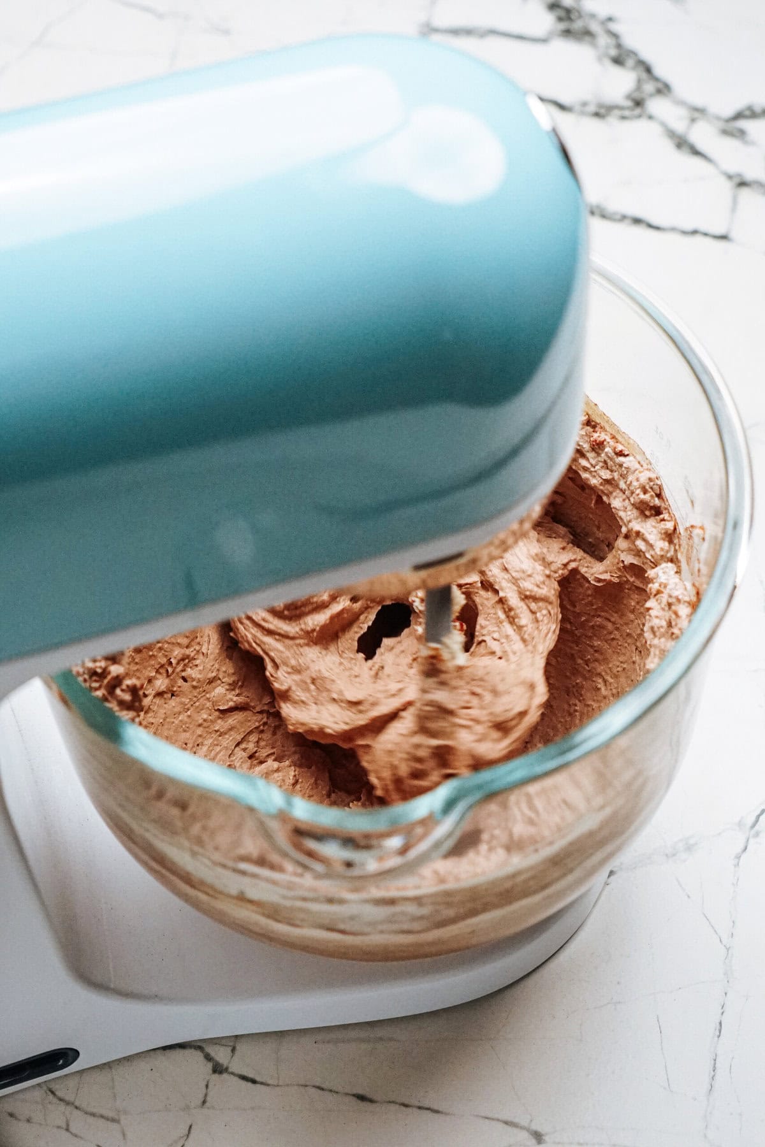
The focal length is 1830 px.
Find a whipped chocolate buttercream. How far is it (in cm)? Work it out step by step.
Location: (410, 691)
Opposite edges: (172, 741), (677, 567)
Apparent size = sqrt((677 - 172)^2 + (741 - 567)^2) = 534 px
Actual size: about 19.6 cm
Distance = focal length * actual size / apparent size = 1830 * 19.6 / 534 = 67.2 cm
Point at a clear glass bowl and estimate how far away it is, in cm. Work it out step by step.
Location: (479, 814)
Opposite edges: (243, 929), (748, 470)
Apparent size = sqrt((748 - 243)^2 + (929 - 470)^2) = 682 px
Actual size: about 22.0 cm
Distance = focal length * actual size / apparent size = 1830 * 22.0 / 682 = 59.0 cm
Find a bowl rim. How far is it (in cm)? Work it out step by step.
Location: (535, 762)
Opposite edges: (254, 808), (747, 475)
Apparent size = sqrt((747 - 254)^2 + (808 - 475)^2) = 595 px
Actual size: about 18.3 cm
Distance = focal length * actual size / apparent size = 1830 * 18.3 / 595 = 56.3 cm
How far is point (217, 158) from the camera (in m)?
0.450
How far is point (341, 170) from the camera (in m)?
0.447
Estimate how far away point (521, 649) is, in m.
0.666
